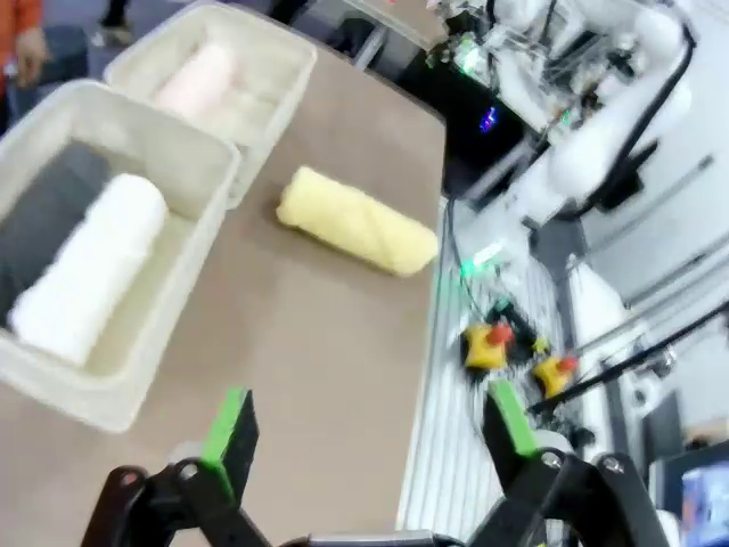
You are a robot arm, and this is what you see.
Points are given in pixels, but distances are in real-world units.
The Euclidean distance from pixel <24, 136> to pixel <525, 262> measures 1.017 meters.
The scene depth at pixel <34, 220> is 0.290 meters.
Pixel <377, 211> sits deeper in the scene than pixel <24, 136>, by 0.272 meters.
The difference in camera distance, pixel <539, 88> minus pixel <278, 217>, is 1.591 meters.
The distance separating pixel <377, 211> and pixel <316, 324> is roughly 0.172 meters.
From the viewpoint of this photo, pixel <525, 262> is 0.980 meters away.
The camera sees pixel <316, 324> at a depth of 0.504 meters.
